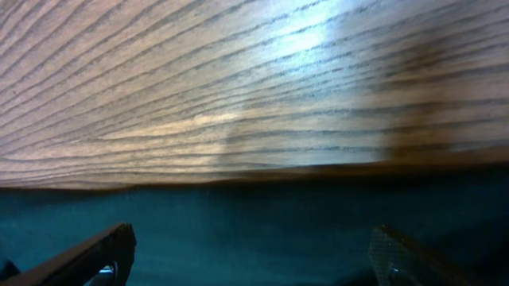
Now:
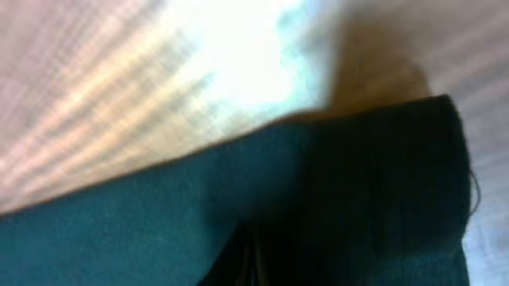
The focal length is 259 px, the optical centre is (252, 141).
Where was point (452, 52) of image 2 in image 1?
out of view
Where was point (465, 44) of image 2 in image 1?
out of view
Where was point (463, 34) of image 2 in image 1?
out of view
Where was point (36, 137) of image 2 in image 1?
[313, 108]
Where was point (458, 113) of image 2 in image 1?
out of view
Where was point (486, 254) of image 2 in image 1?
out of view
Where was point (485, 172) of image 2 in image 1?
out of view
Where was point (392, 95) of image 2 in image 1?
out of view
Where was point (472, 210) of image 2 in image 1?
out of view
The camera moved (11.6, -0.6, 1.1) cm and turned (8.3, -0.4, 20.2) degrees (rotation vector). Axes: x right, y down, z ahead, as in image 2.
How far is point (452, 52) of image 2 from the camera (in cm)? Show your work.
Match in image 1: out of view, so can't triangulate
Estimated depth: about 6.3 cm
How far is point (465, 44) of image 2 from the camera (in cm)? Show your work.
Match in image 1: out of view, so can't triangulate
Estimated depth: about 6.2 cm
